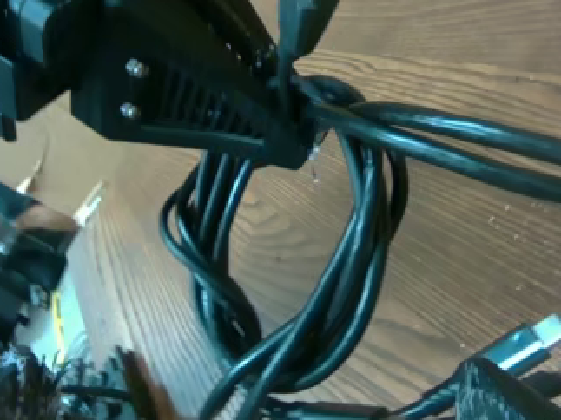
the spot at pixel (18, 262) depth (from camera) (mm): 3581
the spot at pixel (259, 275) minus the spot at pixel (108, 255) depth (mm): -301
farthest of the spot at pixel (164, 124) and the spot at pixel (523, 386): spot at pixel (164, 124)
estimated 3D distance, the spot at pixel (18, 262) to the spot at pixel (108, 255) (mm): 3172
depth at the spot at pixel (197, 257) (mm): 207
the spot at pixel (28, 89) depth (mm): 173
